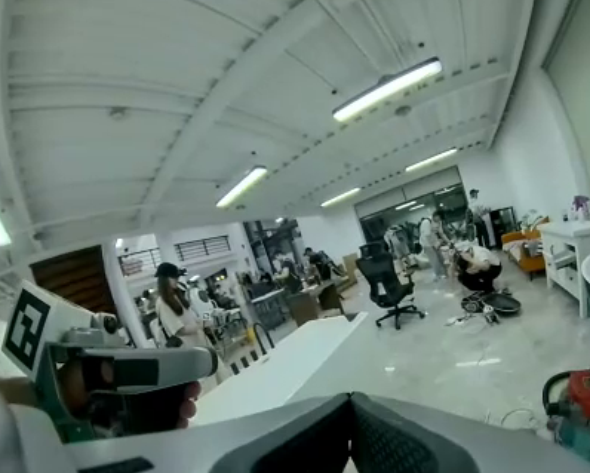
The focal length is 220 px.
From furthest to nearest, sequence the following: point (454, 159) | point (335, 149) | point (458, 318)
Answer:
point (454, 159) → point (335, 149) → point (458, 318)

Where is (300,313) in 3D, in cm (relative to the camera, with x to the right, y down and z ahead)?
(5.1, 117.2, 333.0)

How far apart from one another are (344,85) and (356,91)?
20.4cm

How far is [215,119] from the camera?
204.7 centimetres

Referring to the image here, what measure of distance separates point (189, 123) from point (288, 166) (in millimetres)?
2074

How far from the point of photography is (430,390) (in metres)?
1.11

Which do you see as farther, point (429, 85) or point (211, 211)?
point (211, 211)

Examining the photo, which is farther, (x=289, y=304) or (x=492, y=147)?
(x=492, y=147)

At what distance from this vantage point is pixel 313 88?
2296 millimetres

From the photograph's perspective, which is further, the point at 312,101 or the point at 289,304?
the point at 289,304

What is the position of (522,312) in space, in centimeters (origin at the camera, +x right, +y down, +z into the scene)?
(221.3, 64.1, 139.2)

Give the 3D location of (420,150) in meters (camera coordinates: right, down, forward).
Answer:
(2.539, -1.965, 4.298)

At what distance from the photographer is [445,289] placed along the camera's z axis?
3.00 metres

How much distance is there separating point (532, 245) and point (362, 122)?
286.9 centimetres

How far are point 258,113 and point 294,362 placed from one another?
2508mm

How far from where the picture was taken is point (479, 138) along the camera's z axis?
392.5 centimetres

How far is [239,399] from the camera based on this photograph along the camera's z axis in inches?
42.45

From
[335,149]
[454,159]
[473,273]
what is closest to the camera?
[473,273]

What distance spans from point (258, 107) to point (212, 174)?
4.662 feet

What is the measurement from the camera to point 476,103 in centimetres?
281.9

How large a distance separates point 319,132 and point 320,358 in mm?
3004

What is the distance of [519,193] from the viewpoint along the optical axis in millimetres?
3192

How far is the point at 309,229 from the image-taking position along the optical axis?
524.2cm
